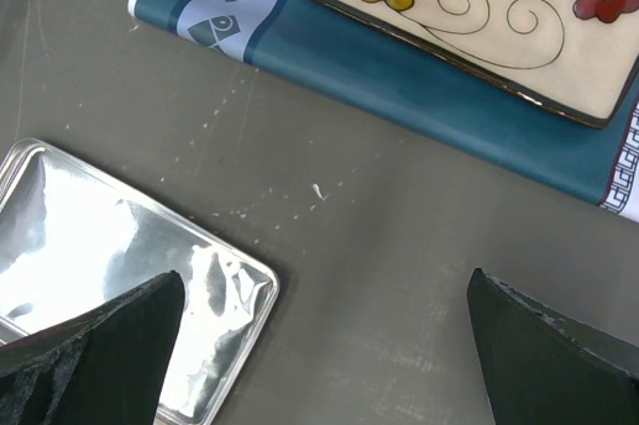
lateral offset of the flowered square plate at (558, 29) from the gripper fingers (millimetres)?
136 mm to the right or so.

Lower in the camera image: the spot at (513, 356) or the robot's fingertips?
In the camera image, the spot at (513, 356) appears lower than the robot's fingertips.

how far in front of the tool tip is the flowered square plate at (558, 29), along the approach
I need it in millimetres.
Around 190 mm forward.

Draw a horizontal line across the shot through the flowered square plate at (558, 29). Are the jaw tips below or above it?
The jaw tips appear below the flowered square plate at (558, 29) in the shot.

